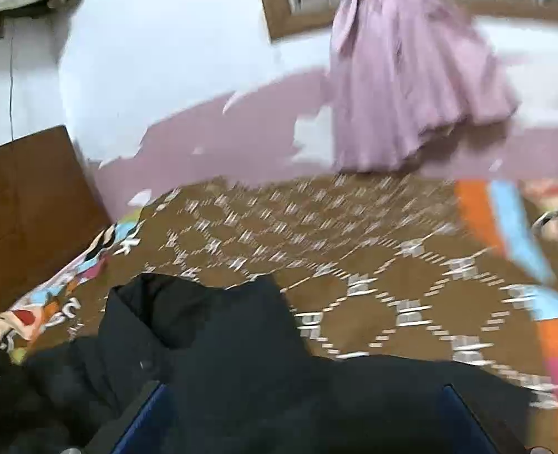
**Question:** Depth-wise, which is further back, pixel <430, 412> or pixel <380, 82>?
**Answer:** Pixel <380, 82> is further away.

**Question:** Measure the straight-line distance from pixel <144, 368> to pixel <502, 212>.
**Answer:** Best guess: 624 millimetres.

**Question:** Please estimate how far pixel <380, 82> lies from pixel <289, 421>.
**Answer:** ~779 millimetres

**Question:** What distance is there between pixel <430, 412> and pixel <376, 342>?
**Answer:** Just about 114 millimetres.

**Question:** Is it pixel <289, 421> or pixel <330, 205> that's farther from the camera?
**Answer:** Looks like pixel <330, 205>.

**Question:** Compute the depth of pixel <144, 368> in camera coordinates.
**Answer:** It's about 259 millimetres away.

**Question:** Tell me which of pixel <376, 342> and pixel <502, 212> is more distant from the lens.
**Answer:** I think pixel <502, 212>.

